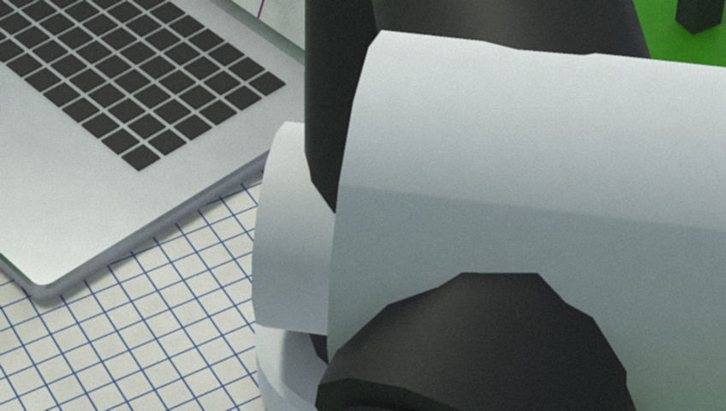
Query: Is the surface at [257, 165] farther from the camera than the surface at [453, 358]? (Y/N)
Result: Y
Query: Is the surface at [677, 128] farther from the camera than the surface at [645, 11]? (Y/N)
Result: N
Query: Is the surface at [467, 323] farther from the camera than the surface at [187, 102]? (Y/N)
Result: N
